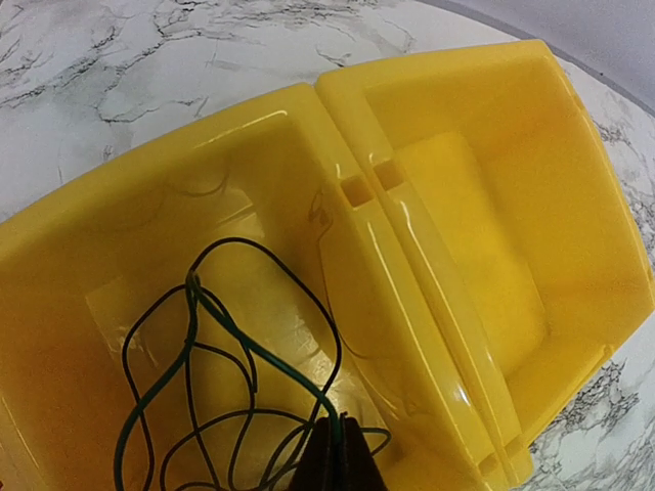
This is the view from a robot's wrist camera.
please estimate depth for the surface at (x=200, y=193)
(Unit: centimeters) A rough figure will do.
10 centimeters

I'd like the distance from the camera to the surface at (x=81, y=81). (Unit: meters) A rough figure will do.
0.14 meters

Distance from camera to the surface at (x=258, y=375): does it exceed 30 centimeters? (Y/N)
N

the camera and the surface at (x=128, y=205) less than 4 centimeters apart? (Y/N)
N

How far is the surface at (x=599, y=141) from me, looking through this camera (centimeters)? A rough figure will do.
12 centimeters

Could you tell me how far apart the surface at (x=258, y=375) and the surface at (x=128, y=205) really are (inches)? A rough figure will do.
4 inches

